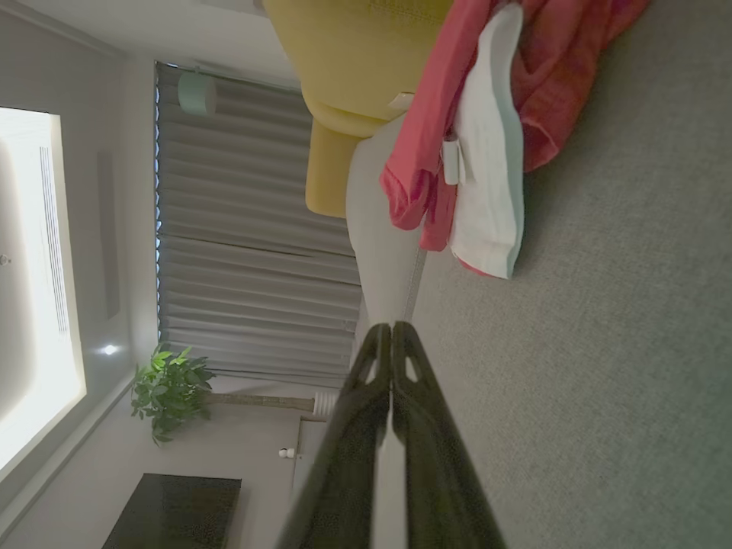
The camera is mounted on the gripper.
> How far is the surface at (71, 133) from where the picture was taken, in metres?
Roughly 2.875 metres from the viewpoint.
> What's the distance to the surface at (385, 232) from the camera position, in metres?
About 0.801 metres from the camera.
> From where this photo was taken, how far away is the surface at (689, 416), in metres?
That's 0.111 metres.
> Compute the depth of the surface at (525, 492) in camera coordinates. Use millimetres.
Depth: 178 millimetres.
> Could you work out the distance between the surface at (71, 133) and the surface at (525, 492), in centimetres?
367.7 centimetres
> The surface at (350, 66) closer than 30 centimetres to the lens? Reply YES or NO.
NO
